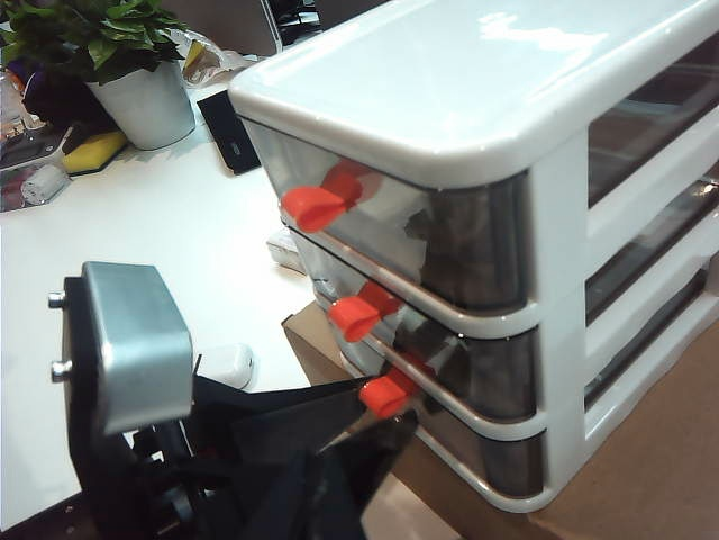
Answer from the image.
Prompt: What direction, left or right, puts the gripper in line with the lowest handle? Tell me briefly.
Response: Right, judging by the image.

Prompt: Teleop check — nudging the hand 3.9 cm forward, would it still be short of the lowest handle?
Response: yep

